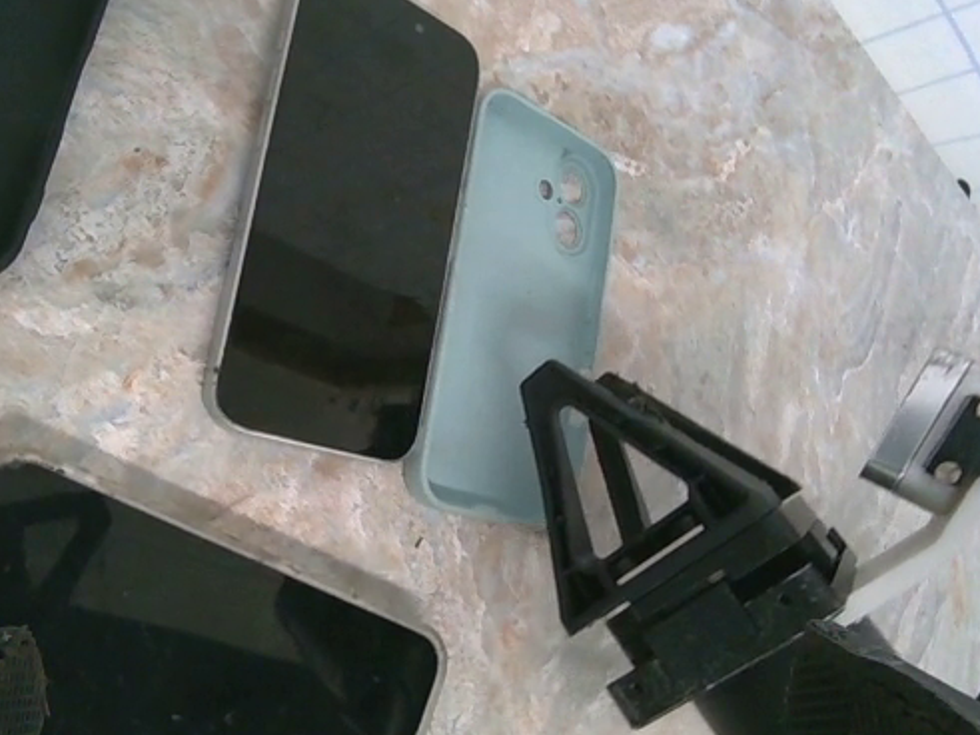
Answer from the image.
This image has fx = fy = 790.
Prompt: Which direction, right or left, would a robot push the grey-green phone case located at (537, 206) to get it to the dark phone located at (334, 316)?
Response: left

Prompt: In the direction the gripper is pointing, would moving 0.1 m leave the fingertips short of the dark phone? Yes or no?
Response: yes

